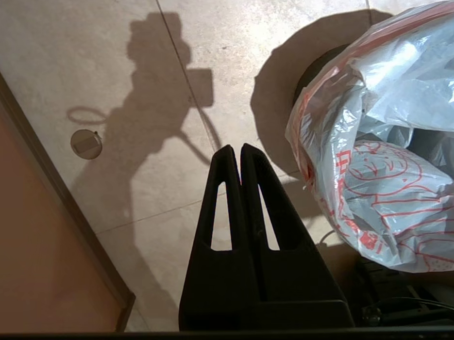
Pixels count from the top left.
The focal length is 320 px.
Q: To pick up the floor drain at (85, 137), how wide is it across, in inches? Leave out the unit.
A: 2.4
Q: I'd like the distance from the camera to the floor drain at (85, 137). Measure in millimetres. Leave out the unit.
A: 599
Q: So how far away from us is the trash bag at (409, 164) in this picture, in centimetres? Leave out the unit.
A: 38.3
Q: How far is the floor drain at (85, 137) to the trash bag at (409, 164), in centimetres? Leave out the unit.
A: 52.7
